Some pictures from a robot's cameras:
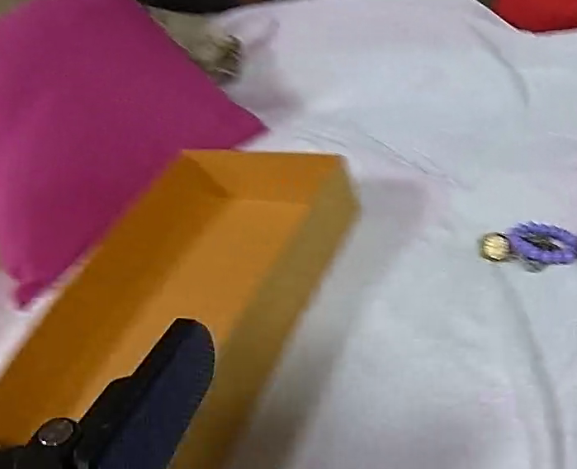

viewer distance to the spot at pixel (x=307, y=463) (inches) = 12
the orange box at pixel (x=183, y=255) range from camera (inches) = 20
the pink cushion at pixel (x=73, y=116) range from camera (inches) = 22
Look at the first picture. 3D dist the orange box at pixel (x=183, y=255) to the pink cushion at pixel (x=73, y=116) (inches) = 9
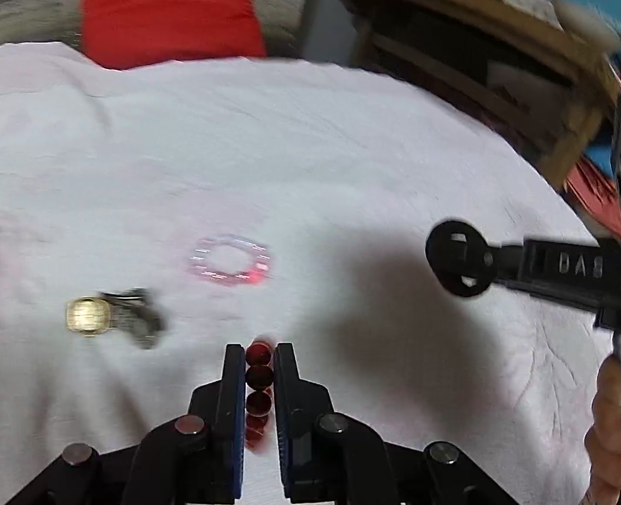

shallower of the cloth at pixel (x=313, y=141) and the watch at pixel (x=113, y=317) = watch
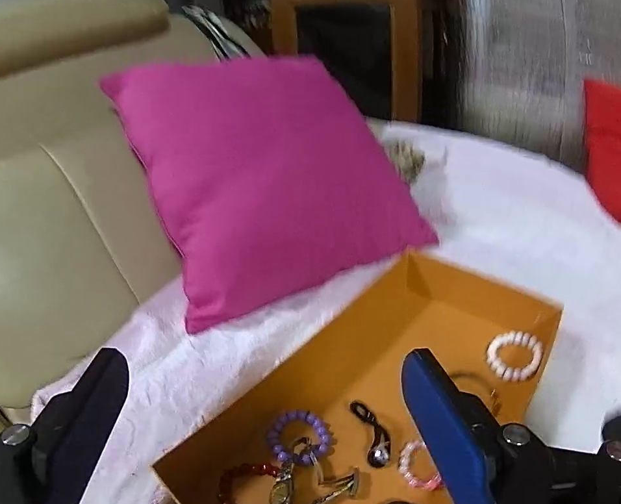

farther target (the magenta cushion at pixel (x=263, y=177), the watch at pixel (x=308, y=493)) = magenta cushion
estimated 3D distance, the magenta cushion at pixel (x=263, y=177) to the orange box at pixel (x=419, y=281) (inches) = 9
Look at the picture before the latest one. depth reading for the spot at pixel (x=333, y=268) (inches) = 10
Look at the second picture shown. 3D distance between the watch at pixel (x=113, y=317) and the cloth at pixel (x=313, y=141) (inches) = 11
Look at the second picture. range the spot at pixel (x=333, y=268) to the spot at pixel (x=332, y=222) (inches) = 2
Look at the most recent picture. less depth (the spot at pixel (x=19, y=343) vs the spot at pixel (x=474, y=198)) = spot at pixel (x=19, y=343)
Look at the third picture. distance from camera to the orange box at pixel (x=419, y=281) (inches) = 19
